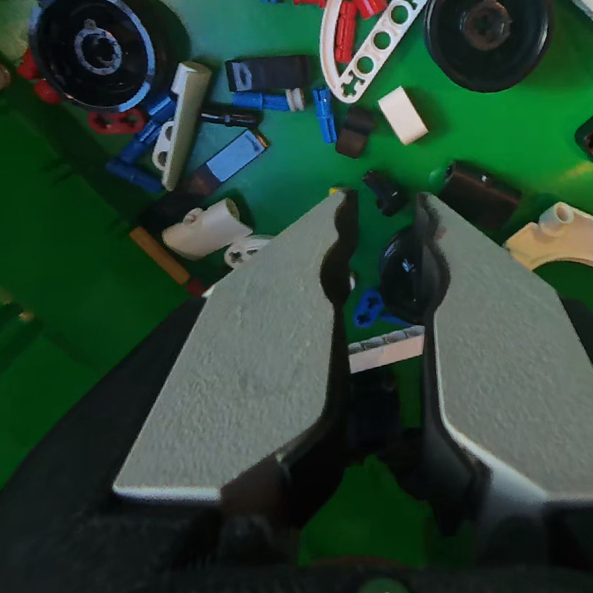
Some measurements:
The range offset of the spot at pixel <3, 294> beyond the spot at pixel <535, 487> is 76 mm.
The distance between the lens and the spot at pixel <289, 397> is 79 mm.
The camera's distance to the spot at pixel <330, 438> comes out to 74 mm.
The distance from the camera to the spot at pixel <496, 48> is 124 mm.
